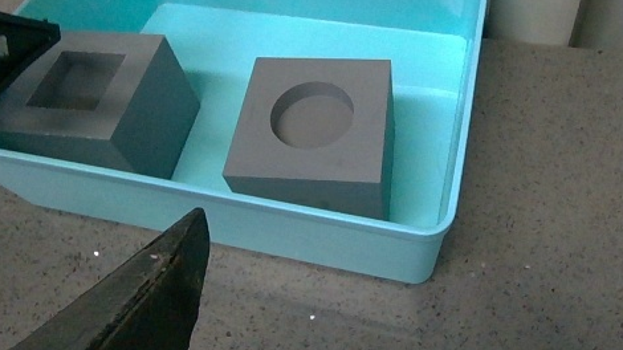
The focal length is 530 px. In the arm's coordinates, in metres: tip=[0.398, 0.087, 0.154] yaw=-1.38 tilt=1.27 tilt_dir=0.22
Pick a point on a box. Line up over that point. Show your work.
Box: at (343, 237)
Spot straight below the gripper: below the picture
Offset right in the picture ≈ -0.036 m
Offset up in the picture ≈ 0.085 m
Picture right, in the arm's axes = (cos(yaw), sin(yaw)) = (cos(-1.38), sin(-1.38)) = (0.190, -0.982)
Picture up, in the arm's axes = (-sin(yaw), cos(yaw)) = (0.982, 0.190)
Move = offset right · picture right + offset up · picture up = -0.036 · (0.190, -0.982) + 0.085 · (0.982, 0.190) = (0.077, 0.052) m
Goal = tip + move = (0.398, 0.087) + (0.077, 0.052) = (0.475, 0.139) m
Length of the move = √(0.077² + 0.052²) = 0.093 m
Lined up to begin with (within 0.02 m)? 0.093 ≥ 0.02, so no
